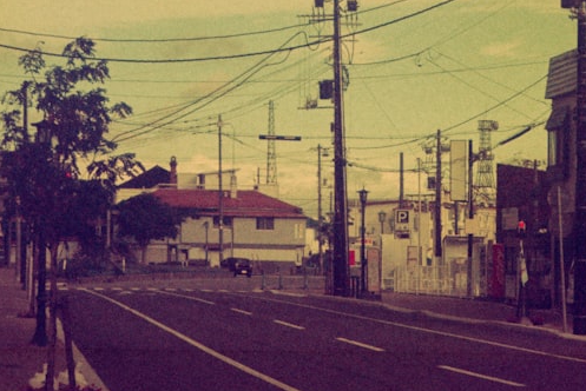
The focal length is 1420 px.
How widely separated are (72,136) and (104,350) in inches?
178

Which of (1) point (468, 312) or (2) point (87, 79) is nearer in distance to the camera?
(2) point (87, 79)

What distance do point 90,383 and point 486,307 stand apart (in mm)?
33174

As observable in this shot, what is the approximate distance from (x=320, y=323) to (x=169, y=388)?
18.9 m

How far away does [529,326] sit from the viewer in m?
38.5

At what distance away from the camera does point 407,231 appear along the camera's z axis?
224ft

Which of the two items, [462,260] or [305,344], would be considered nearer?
[305,344]

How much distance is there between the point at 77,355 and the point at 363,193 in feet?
162

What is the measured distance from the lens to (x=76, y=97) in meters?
26.0

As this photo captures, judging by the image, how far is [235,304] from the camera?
5210cm

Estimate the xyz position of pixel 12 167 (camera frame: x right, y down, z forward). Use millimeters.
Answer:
(-5566, -564, 28876)

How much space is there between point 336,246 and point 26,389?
43147mm

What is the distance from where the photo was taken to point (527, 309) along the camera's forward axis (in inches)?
1870

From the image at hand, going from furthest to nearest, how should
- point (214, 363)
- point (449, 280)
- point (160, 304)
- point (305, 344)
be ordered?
point (449, 280)
point (160, 304)
point (305, 344)
point (214, 363)

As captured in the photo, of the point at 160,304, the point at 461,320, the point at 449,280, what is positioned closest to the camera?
the point at 461,320

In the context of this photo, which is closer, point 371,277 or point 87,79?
point 87,79

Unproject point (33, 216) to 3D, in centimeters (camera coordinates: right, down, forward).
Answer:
(-500, 39, 2806)

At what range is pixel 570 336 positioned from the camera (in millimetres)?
34264

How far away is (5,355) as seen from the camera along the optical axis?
25741 millimetres

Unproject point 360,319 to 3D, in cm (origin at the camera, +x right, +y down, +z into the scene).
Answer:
(196, 361, 4153)

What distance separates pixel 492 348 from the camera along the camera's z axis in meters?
29.7

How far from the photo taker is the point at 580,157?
1411 inches

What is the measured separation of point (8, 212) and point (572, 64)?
2748 cm
